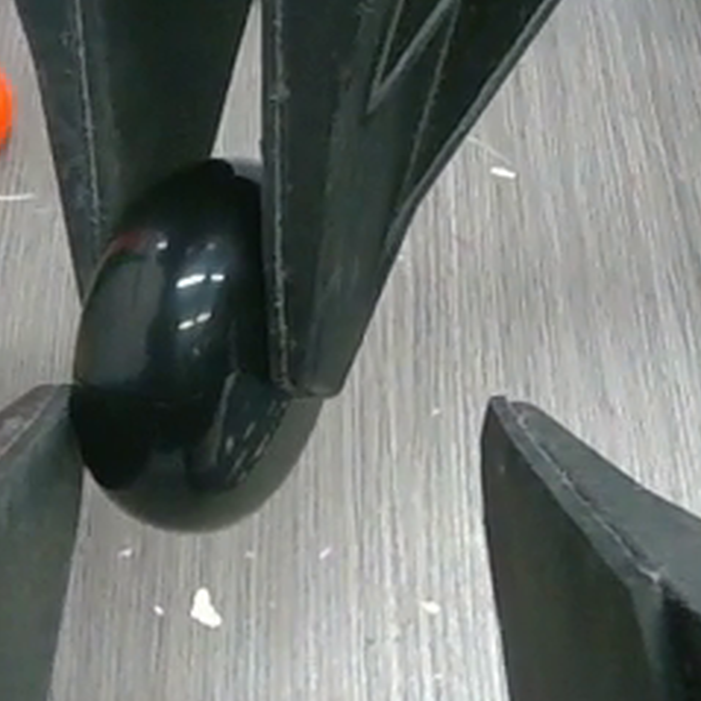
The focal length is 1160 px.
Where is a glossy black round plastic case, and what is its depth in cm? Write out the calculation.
Pixel: (186, 362)
Edge pixels: (138, 202), (228, 524)
Size in pixels = √((228 - 138)² + (524 - 202)²) = 334 px
Actual size ≈ 4.1 cm
Distance from the camera = focal length × actual size / size in pixels = 1160 × 4.1 / 334 = 14.2 cm
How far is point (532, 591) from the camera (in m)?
0.12
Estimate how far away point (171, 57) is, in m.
0.15
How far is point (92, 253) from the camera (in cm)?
14.5
